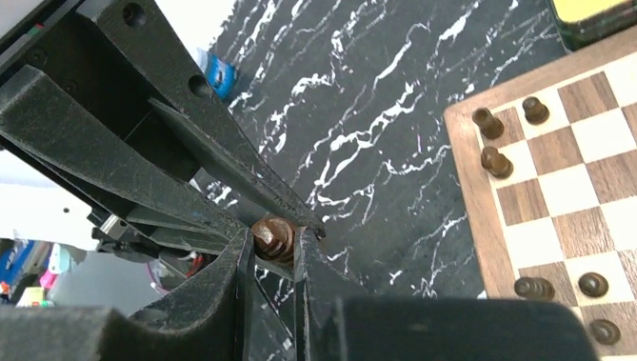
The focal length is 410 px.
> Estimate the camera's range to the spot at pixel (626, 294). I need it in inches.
10.2 inches.
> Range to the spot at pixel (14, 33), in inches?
5.0 inches.
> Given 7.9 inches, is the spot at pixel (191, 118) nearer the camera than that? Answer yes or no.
Yes.
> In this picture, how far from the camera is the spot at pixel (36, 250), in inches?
35.1 inches.
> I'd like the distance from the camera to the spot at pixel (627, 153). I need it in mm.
278 millimeters.
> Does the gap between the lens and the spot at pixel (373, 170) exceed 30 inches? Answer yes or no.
No.
